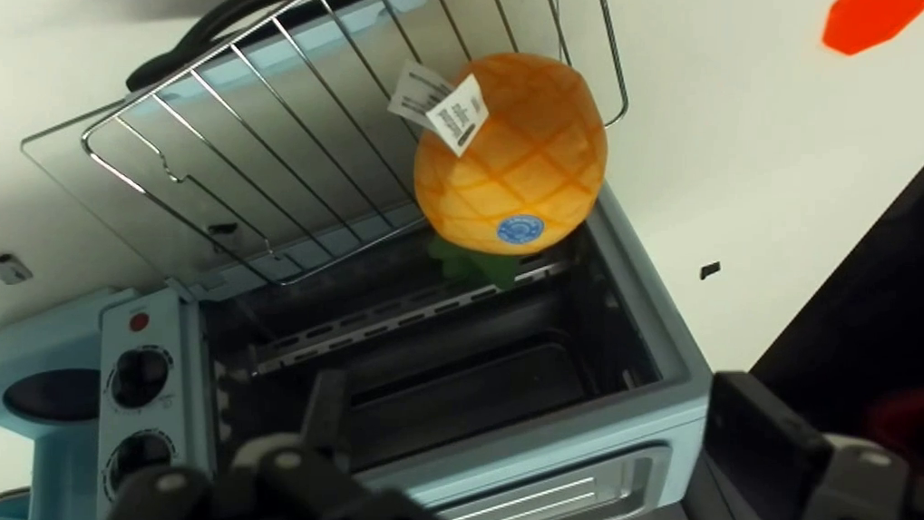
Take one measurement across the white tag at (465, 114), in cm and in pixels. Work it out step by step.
Real size ≈ 2.1 cm
Edges: (441, 137), (483, 99)
Size in pixels = sqrt((483 - 441)^2 + (137 - 99)^2) = 57 px
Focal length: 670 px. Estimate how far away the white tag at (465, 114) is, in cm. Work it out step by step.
Distance from the camera = focal length * real size / size in pixels = 670 * 2.1 / 57 = 24.7 cm
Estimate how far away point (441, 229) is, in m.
0.302
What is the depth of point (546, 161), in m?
0.260
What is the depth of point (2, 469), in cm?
64.1
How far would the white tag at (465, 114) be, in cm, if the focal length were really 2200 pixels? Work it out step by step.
Distance from the camera = focal length * real size / size in pixels = 2200 * 2.1 / 57 = 81.1 cm
